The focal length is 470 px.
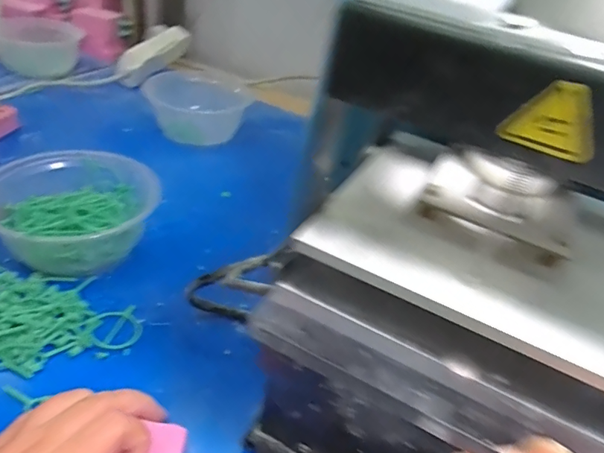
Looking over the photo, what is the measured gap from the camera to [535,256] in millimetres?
199

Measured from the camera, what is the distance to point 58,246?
35.3cm

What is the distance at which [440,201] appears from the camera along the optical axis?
0.671 feet

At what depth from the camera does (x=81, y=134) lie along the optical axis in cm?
59.6

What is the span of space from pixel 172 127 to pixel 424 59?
1.663 ft

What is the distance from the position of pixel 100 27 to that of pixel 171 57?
5.27 inches

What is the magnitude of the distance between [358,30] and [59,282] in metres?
0.334

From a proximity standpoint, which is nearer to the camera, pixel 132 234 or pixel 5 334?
pixel 5 334

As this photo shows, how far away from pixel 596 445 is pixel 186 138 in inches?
21.26

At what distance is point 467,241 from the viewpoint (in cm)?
20.1

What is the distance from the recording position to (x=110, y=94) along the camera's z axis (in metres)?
0.685

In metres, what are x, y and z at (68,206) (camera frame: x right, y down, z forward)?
(-0.185, -0.016, 0.376)

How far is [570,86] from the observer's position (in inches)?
4.95

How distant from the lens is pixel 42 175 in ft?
1.387

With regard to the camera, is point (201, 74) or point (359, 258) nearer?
point (359, 258)

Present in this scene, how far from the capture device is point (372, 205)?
0.701ft

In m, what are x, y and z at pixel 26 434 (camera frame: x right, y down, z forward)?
(-0.142, 0.107, 0.244)

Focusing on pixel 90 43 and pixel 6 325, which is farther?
pixel 90 43

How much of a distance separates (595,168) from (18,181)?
0.432 metres

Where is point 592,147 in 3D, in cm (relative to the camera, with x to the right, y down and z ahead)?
(8.1, -2.2, 13.0)

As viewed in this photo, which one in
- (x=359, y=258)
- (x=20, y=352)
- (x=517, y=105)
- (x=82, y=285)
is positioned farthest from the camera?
(x=82, y=285)

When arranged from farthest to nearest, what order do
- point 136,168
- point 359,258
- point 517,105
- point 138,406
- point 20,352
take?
point 136,168 → point 20,352 → point 138,406 → point 359,258 → point 517,105

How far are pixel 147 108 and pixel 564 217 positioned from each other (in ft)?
1.922
